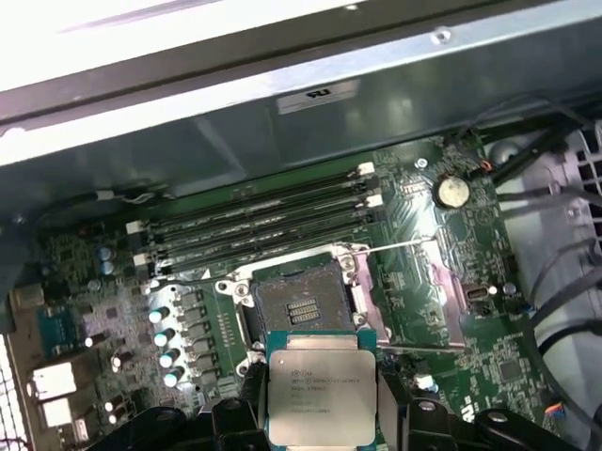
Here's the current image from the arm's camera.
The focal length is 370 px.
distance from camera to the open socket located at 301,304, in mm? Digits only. 241
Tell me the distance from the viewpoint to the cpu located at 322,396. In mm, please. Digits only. 148
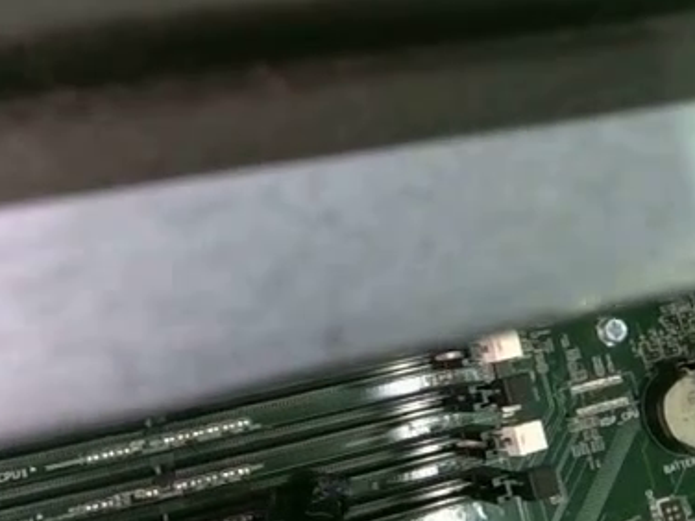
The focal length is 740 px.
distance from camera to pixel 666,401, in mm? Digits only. 194
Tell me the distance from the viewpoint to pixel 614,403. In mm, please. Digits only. 197
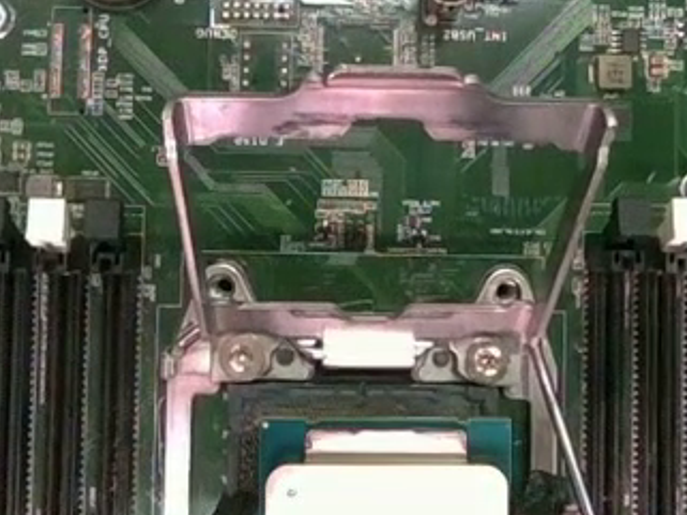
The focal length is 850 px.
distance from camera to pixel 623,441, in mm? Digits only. 169
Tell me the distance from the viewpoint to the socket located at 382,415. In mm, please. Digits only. 159
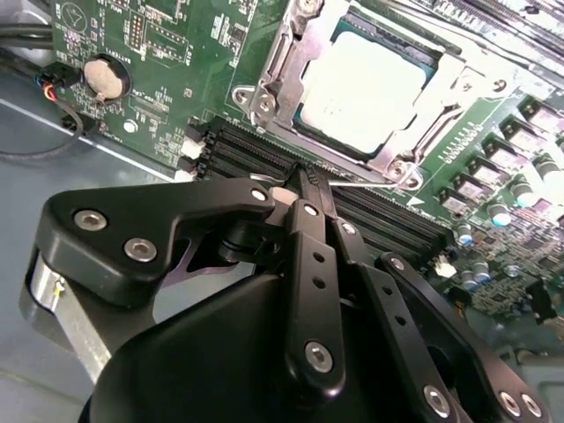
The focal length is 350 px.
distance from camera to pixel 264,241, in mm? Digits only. 113
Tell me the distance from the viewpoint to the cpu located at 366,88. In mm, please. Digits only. 145
